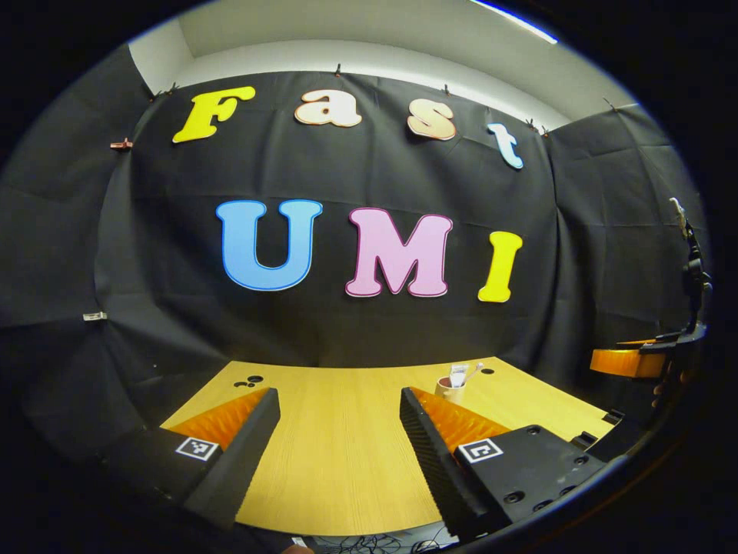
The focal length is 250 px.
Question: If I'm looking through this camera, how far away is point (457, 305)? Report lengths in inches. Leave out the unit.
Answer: 29.5

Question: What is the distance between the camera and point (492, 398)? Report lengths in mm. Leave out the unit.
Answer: 582

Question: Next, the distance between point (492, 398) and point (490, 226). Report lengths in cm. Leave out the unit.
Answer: 61.4

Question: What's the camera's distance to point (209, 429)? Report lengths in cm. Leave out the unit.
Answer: 7.2

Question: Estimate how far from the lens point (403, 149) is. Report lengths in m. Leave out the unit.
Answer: 0.637

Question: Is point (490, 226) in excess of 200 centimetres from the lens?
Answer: no

